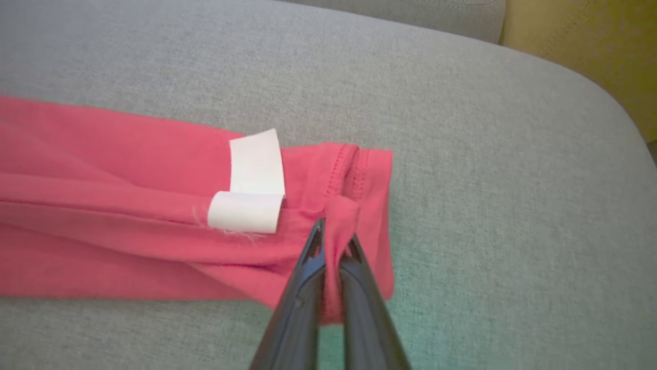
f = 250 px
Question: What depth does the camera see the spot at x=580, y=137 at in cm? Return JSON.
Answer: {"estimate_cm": 19.9}

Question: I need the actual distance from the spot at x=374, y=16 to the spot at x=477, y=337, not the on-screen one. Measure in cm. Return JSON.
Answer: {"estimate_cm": 37.5}

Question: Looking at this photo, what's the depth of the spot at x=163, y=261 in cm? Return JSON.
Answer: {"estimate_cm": 12.1}

